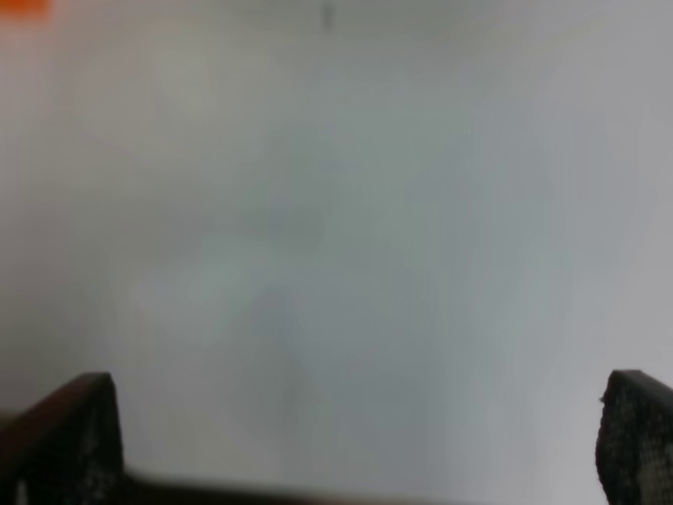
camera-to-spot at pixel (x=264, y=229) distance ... 32 centimeters
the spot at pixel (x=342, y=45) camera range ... 32 centimeters
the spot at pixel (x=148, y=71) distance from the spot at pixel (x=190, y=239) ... 9 centimeters
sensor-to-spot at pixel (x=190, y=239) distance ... 32 centimeters
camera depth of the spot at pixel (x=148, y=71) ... 32 centimeters
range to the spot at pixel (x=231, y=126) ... 32 centimeters
